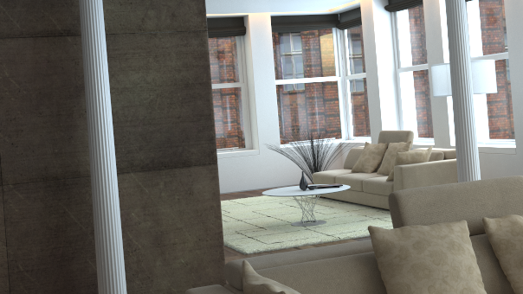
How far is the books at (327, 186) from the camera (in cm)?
897.7
